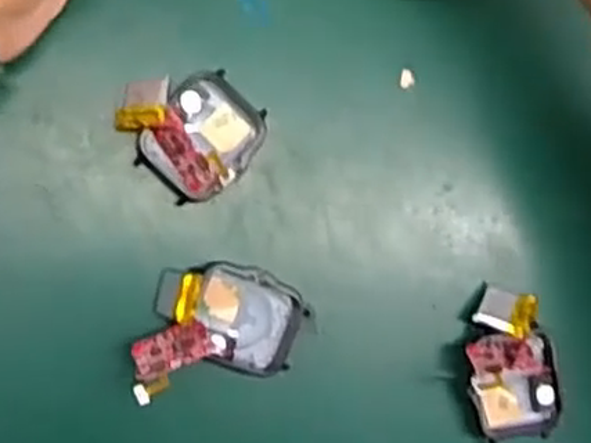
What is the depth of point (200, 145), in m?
0.349
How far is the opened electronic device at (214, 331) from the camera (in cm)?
36.5
